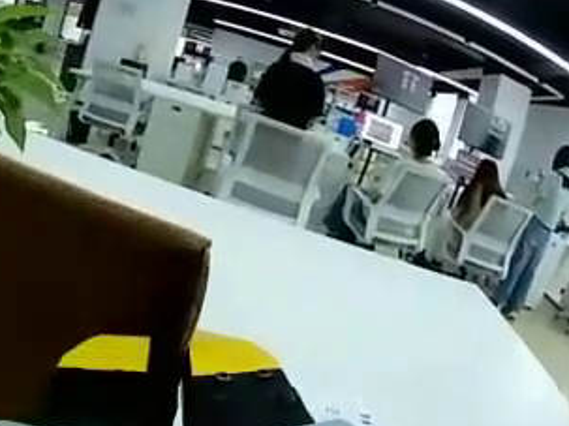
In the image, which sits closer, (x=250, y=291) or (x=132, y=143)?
(x=250, y=291)

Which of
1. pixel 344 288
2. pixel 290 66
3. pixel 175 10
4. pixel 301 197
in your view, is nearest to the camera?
pixel 344 288

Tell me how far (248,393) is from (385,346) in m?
0.53

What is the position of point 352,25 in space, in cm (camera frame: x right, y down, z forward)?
(106.6, -251.4, 502.8)

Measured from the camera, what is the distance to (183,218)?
2.402 ft

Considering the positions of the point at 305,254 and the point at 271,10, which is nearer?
the point at 305,254

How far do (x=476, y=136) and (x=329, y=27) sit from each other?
2894 mm

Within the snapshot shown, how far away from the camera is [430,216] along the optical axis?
2.49 m

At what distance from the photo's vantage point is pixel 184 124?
286.4 centimetres

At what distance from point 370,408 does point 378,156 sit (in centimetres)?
286.8

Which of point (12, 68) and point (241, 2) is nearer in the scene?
point (12, 68)

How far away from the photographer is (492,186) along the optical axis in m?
2.65

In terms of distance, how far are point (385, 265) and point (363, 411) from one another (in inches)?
20.21

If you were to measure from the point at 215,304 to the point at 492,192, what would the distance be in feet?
8.78

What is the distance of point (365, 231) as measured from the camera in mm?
2438

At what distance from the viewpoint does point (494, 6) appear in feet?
10.49

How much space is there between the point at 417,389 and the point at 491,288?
290.5 cm

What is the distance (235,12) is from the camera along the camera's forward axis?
4.86 meters

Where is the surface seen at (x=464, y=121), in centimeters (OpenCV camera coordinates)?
(157.1, -68.9, 305.3)

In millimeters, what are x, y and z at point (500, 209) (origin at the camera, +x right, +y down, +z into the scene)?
(1541, 33, 2491)

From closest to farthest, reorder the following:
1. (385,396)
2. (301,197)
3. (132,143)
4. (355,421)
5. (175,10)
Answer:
(355,421) < (385,396) < (301,197) < (132,143) < (175,10)

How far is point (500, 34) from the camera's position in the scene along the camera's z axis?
13.370 feet

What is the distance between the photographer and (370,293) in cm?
72.3
